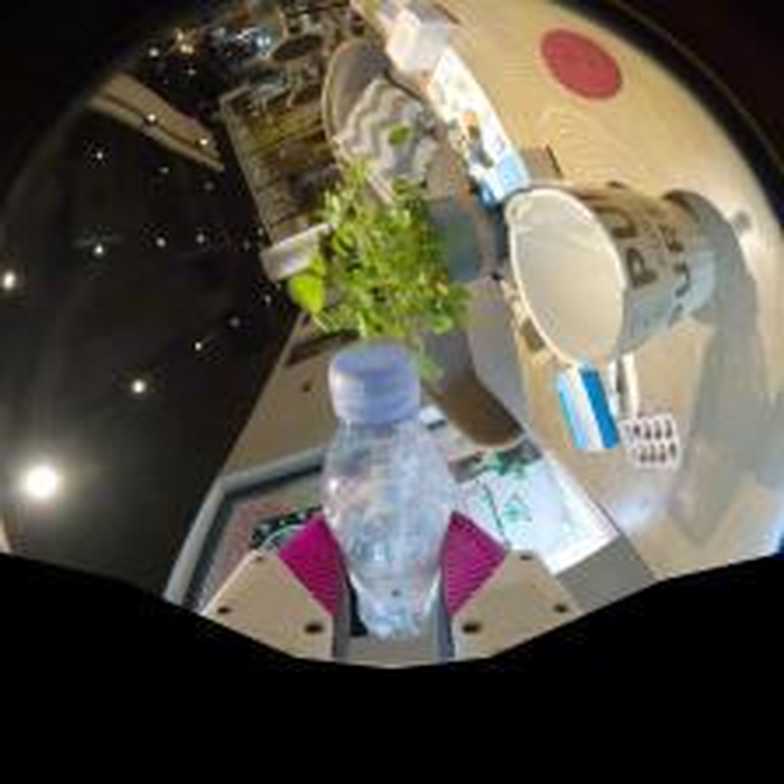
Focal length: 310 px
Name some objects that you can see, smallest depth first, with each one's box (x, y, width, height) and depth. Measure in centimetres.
- blue white medicine box: [553, 368, 67, 84]; 30.3 cm
- green potted plant: [287, 158, 221, 220]; 33.3 cm
- chair: [322, 38, 206, 410]; 144.2 cm

